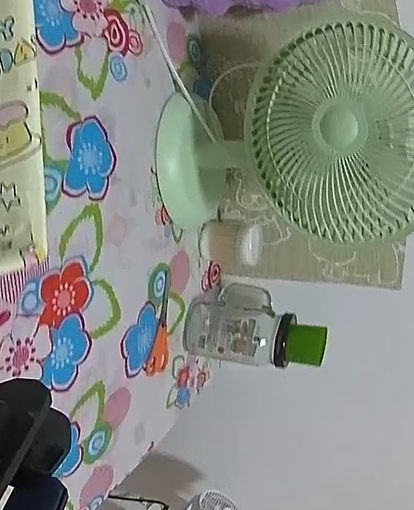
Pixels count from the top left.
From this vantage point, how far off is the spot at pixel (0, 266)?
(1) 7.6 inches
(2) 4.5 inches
(1) 7.6 inches
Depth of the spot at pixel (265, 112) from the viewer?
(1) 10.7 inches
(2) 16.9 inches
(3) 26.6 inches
(2) 16.9 inches
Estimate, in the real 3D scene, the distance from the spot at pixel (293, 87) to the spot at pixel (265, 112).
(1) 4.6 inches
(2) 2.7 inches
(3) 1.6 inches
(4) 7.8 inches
(3) 1.6 inches
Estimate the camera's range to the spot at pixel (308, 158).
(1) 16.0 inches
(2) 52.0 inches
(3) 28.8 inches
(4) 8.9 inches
(1) 16.0 inches
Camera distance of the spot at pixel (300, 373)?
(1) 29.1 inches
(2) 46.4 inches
(1) 29.1 inches
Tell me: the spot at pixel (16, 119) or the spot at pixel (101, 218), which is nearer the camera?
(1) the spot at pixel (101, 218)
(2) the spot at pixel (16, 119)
(2) the spot at pixel (16, 119)
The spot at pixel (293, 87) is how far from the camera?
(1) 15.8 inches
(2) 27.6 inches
(1) 15.8 inches
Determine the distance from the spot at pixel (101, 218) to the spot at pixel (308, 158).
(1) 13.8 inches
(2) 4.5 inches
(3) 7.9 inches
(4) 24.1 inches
(3) 7.9 inches
